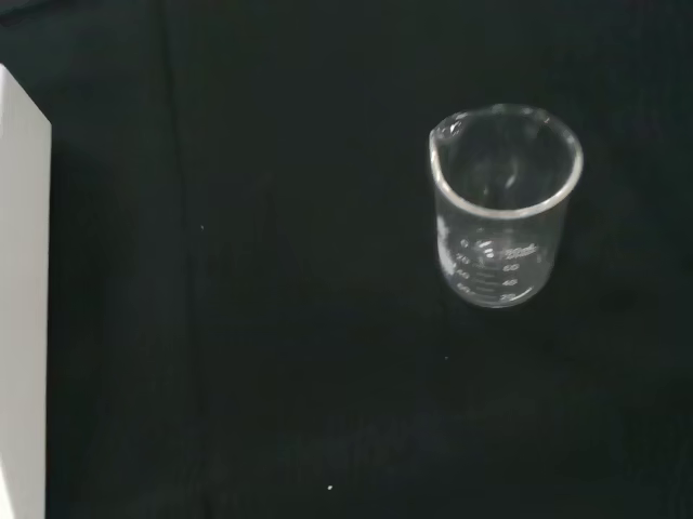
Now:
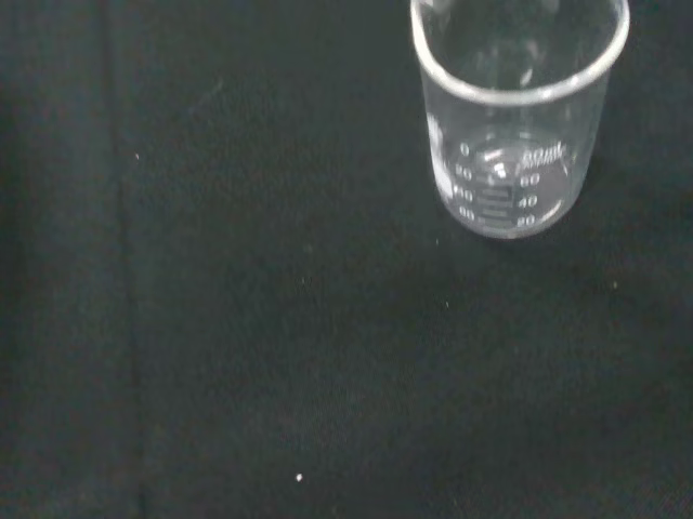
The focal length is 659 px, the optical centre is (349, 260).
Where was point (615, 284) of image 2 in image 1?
[574, 348]
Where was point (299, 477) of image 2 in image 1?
[330, 487]
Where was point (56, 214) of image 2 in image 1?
[137, 274]
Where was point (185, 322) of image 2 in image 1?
[242, 364]
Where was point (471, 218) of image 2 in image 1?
[466, 292]
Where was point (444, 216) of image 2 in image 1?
[445, 288]
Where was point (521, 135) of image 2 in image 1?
[505, 237]
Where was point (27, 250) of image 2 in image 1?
[113, 301]
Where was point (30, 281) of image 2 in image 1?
[116, 327]
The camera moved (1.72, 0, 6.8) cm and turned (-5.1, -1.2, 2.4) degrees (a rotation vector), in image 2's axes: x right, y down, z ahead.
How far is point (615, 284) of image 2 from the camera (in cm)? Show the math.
Match in image 1: (574, 348)
Lens distortion: small
Without the rotation = (574, 348) rotated by (5.1, 1.2, -2.4) degrees = (590, 280)
Parallax in x = 590 - 615 = -25 px
Pixels from centre = 590 - 349 = 241 px
Depth = (focal length * move right - pixels from centre * move ahead) / parallax = (659 * 1.72 - 241 * 6.8) / (-25) = (1133.48 - 1638.8) / (-25) = -505.32 / (-25) = 20.2 cm
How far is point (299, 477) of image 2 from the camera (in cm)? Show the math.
Match in image 1: (330, 487)
Lens distortion: small
Without the rotation = (330, 487) rotated by (5.1, 1.2, -2.4) degrees = (352, 423)
Parallax in y = 423 - 477 = -54 px
Pixels from centre = 423 - 260 = 163 px
Depth = (focal length * move down - pixels from centre * move ahead) / parallax = (659 * 0 - 163 * 6.8) / (-54) = (0 - 1108.4) / (-54) = -1108.4 / (-54) = 20.5 cm
